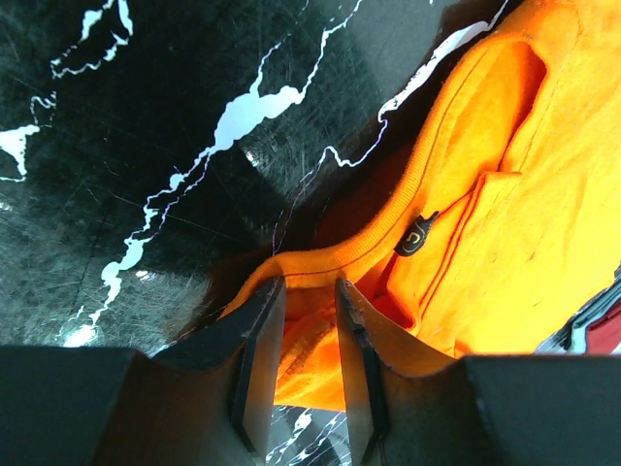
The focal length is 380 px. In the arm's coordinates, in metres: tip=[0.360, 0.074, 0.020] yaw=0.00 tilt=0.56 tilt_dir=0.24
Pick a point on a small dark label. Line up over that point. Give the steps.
Small dark label: pixel (414, 237)
Spot straight below the gripper: (307, 285)
Offset right in the image ≈ 0.042 m
Offset up in the image ≈ 0.016 m
Image right, in the arm's axes = (cos(yaw), sin(yaw)) = (cos(0.00), sin(0.00)) = (1.000, 0.000)
Image up, in the arm's axes = (-sin(yaw), cos(yaw)) = (0.000, 1.000)
Move = offset right * image right + offset up * image up = 0.042 * (1.000, 0.000) + 0.016 * (0.000, 1.000) = (0.042, 0.016) m
Goal = tip + move = (0.360, 0.074) + (0.042, 0.016) = (0.402, 0.090) m
Distance to move = sqrt(0.042^2 + 0.016^2) = 0.045 m
Lined up already (within 0.02 m)? 0.045 >= 0.02, so no
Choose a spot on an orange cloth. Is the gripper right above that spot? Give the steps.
Orange cloth: pixel (516, 157)
Spot straight below the gripper: (307, 285)
Offset right in the image ≈ 0.116 m
Offset up in the image ≈ 0.023 m
Image right, in the arm's axes = (cos(yaw), sin(yaw)) = (cos(0.00), sin(0.00)) = (1.000, 0.000)
Image up, in the arm's axes = (-sin(yaw), cos(yaw)) = (0.000, 1.000)
Move = offset right * image right + offset up * image up = 0.116 * (1.000, 0.000) + 0.023 * (0.000, 1.000) = (0.116, 0.023) m
Goal = tip + move = (0.360, 0.074) + (0.116, 0.023) = (0.476, 0.097) m
Distance to move = sqrt(0.116^2 + 0.023^2) = 0.118 m
Lined up (within 0.02 m)? 0.118 >= 0.02, so no
